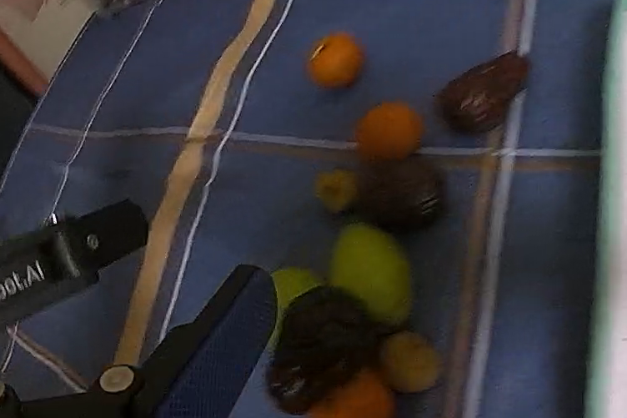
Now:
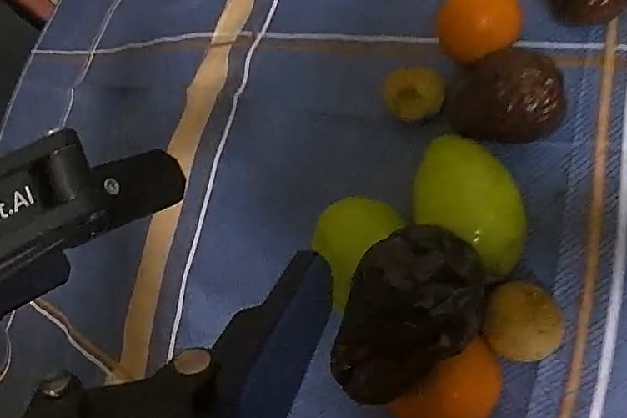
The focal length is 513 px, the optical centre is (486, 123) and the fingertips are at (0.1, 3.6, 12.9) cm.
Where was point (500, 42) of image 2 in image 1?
[402, 151]
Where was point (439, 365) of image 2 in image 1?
[338, 389]
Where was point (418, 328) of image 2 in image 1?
[319, 356]
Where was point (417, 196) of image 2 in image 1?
[333, 266]
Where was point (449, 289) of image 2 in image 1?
[339, 329]
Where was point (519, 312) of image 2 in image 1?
[403, 354]
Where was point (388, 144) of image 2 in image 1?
[317, 227]
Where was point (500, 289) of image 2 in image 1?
[392, 337]
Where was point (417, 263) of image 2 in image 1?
[318, 310]
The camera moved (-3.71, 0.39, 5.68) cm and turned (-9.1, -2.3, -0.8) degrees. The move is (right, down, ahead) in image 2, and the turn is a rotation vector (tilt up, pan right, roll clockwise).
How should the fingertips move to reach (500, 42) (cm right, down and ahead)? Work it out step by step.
Same point in image 1: (402, 151)
Lens distortion: small
Without the rotation = (402, 151) rotated by (9.1, 2.3, 0.8) degrees = (423, 68)
Disparity in x = 423 - 500 = -77 px
Pixels from centre = 423 - 486 = -63 px
Depth = (focal length × move right - pixels from centre × move ahead) / disparity = (513 × (-3.71) - (-63) × 5.68) / (-77) = (-1903.23 - (-357.84)) / (-77) = -1545.39 / (-77) = 20.1 cm
Right of the camera = (x - centre x) × depth / focal length = (500 - 486) × 20.1 / 513 = 0.5 cm
Down from the camera = (y - centre y) × depth / focal length = (42 - 123) × 20.1 / 513 = -3.2 cm
Offset = (right, down, depth) - fingertips = (0.5, -3.2, 20.1) - (0.1, 3.6, 12.9) = (0.4, -6.8, 7.2) cm
Between the fingers? no
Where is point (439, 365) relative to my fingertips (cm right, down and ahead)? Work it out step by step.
Same point in image 1: (338, 389)
Lens distortion: too large to triangulate
Depth by eye ≈ 13.7 cm
Right of the camera ≈ -1.3 cm
Down from the camera ≈ 7.0 cm
Offset = (right, down, depth) - fingertips = (-1.3, 7.0, 13.7) - (0.1, 3.6, 12.9) = (-1.4, 3.4, 0.8) cm
Between the fingers? no
